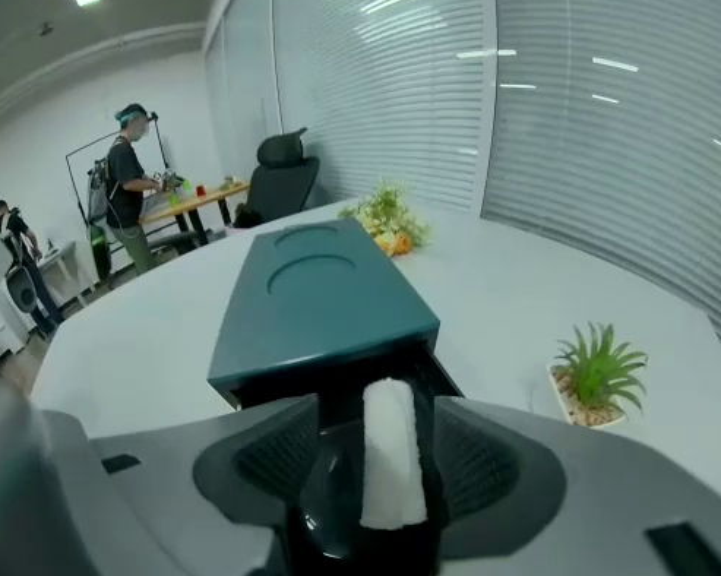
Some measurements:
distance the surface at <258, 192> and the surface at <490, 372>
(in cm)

123.0 centimeters

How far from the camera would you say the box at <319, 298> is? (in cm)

17.0 centimeters

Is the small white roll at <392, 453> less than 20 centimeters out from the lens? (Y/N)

Y

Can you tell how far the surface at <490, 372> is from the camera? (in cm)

17.7 centimeters

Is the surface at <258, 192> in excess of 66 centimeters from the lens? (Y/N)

Y

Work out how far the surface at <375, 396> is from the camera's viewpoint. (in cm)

13.0 centimeters

